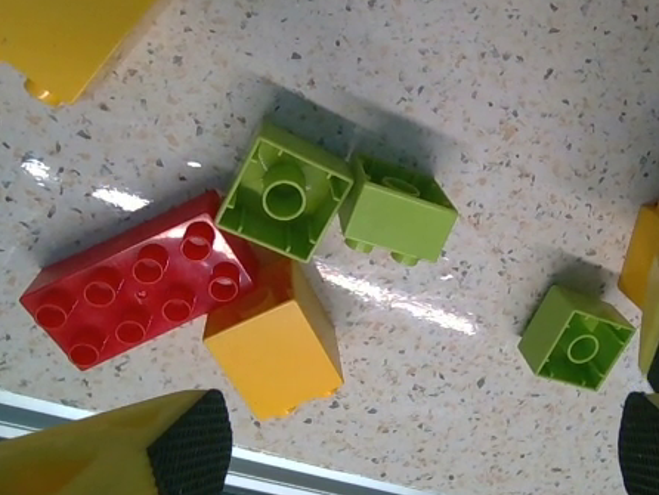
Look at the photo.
Reading the picture downward from its upper edge, which comes last, the yellow brick seen at [53, 5] or the small green lego seen at [575, 337]? -> the small green lego
From the camera's view, which way, right or left, would the yellow brick seen at [53, 5] need to slide to meet the gripper? -> right
If this picture were rotated 90 degrees clockwise, which of the yellow brick seen at [53, 5] or the small green lego seen at [575, 337] would be further left? -> the small green lego
Raising the minimum range of a depth filter until one of the small green lego seen at [575, 337] or the yellow brick seen at [53, 5] is dropped, which goes first? -> the yellow brick
If you nudge a selection box from the small green lego seen at [575, 337] to the yellow brick seen at [53, 5] on this image using arrow keys, do you press left or right? -> left
Comparing closeness to the camera, which of these claims is accurate: the small green lego seen at [575, 337] is nearer or the yellow brick seen at [53, 5] is nearer? -> the yellow brick is nearer
